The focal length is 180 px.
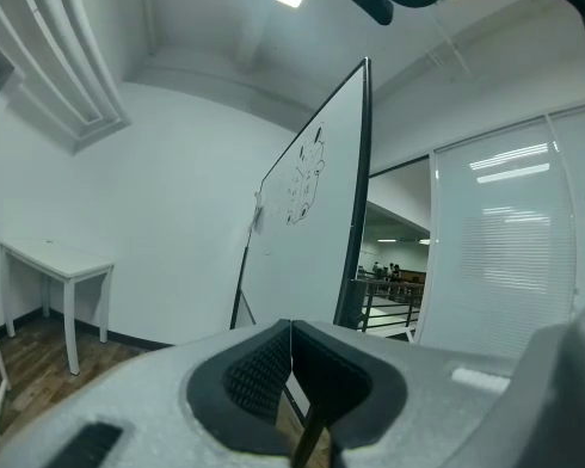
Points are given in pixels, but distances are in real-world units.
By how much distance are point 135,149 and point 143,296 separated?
1361 millimetres

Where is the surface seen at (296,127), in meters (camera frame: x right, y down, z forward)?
(0.053, -1.295, 1.995)

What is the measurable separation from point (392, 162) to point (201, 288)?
2.482 meters

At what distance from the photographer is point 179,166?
4.754ft

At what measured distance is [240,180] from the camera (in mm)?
1672

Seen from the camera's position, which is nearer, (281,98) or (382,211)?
(281,98)

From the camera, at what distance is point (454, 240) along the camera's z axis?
1195 mm

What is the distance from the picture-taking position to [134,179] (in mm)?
1280

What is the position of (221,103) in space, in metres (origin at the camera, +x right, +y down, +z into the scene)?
(-0.768, -1.425, 1.632)

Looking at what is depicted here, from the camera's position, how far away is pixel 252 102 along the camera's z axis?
1.784 meters

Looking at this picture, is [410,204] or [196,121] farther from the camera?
[410,204]

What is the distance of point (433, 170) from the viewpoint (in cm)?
144.1

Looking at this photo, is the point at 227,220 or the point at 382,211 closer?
the point at 227,220

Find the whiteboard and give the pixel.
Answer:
[308, 217]

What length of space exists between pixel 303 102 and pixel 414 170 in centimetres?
171.4

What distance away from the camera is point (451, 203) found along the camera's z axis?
1.255 metres

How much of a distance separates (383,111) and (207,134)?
2380mm

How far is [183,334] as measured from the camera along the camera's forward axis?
140.7 centimetres
